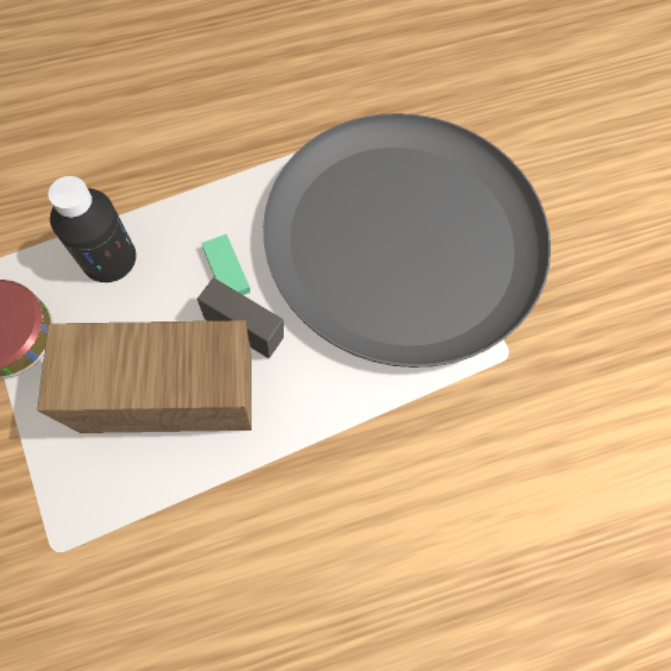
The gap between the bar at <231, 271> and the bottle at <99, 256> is 6.5 cm.
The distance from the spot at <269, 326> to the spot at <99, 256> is 16.3 cm.
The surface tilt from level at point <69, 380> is 0°.
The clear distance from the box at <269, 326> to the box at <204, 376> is 0.7 cm.
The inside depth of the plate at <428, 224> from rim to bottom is 2.1 cm.
